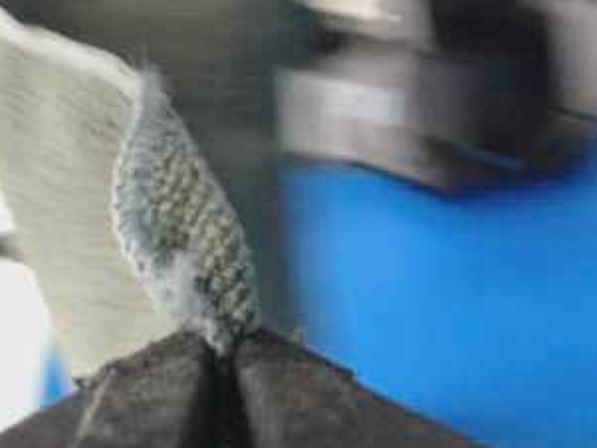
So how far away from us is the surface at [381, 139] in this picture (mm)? The surface at [381, 139] lies at roughly 917 millimetres from the camera.
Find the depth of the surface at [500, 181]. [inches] The surface at [500, 181] appears at a camera distance of 34.5 inches.
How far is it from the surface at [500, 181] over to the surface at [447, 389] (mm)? The distance of the surface at [500, 181] from the surface at [447, 389] is about 178 millimetres.
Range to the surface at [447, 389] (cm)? The distance from the camera to the surface at [447, 389] is 76.0 centimetres.
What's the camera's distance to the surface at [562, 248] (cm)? In this image, the depth of the surface at [562, 248] is roughly 82.4 centimetres.
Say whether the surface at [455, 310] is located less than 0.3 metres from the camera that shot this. No
